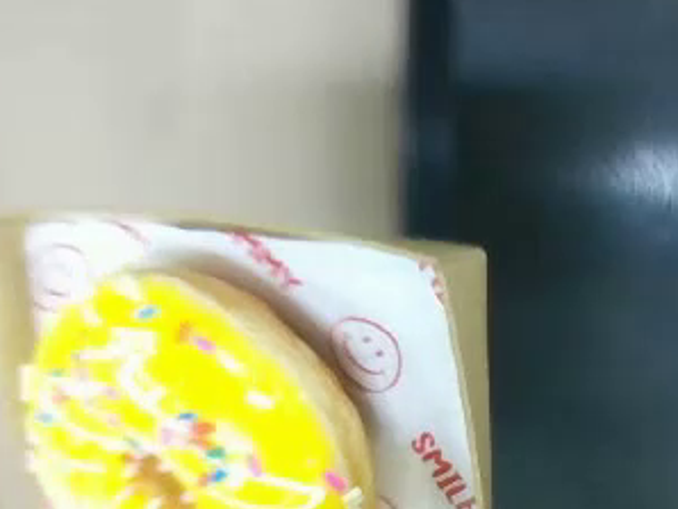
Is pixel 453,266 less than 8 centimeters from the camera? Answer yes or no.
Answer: No.
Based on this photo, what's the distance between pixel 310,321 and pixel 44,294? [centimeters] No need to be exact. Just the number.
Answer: 7
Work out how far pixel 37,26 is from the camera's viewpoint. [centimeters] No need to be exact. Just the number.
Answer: 39
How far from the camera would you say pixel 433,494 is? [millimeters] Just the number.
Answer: 149
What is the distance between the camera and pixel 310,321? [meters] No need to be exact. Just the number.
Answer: 0.15
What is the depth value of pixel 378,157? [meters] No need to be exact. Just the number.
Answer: 0.36
